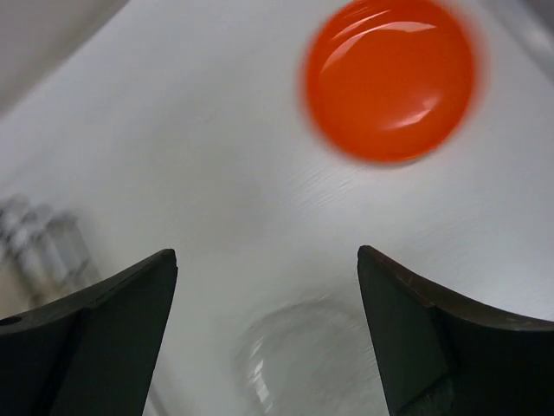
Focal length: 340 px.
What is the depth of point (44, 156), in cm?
40.7
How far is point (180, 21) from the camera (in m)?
0.363
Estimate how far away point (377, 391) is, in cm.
30.2
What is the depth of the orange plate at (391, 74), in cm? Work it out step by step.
Actual size: about 14.7 cm
Edge pixels: (305, 81), (475, 81)
Size in pixels = 475 - 305 = 170 px
Depth = focal length * actual size / size in pixels = 340 * 14.7 / 170 = 29.4 cm
